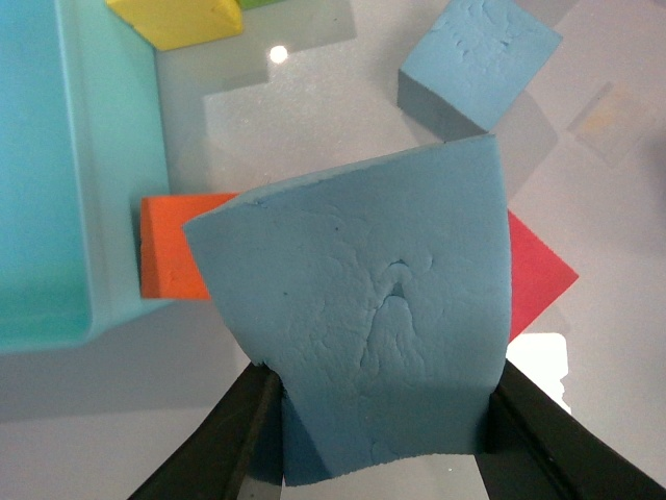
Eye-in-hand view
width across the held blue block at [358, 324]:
55 millimeters
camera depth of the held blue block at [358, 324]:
82 millimeters
